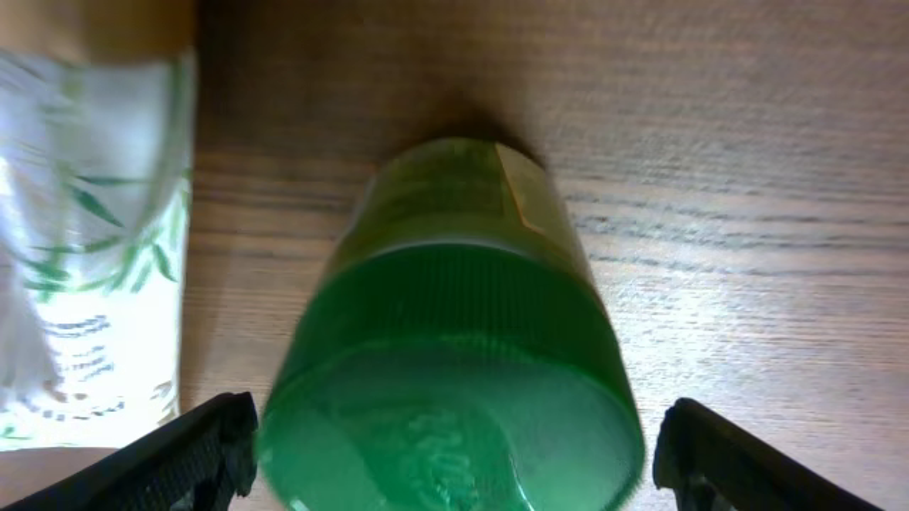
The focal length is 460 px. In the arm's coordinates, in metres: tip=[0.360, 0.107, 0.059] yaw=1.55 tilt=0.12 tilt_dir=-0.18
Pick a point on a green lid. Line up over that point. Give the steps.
Green lid: pixel (453, 382)
Spot straight below the gripper: (455, 253)
Gap right in the image ≈ 0.000 m
Gap up in the image ≈ 0.029 m, ignoring height (the point only appears below the landing spot because of the viewpoint)
Image right, in the arm's axes = (cos(yaw), sin(yaw)) = (cos(1.55), sin(1.55)) = (0.021, 1.000)
Image up, in the arm's axes = (-sin(yaw), cos(yaw)) = (-1.000, 0.021)
Move = gap right · image right + gap up · image up = 0.000 · (0.021, 1.000) + 0.029 · (-1.000, 0.021) = (-0.029, 0.001) m
Target = tip + move = (0.360, 0.107) + (-0.029, 0.001) = (0.331, 0.108) m
Distance to move = √((-0.029)² + 0.001²) = 0.029 m
Lined up already (within 0.02 m)? 0.029 ≥ 0.02, so no
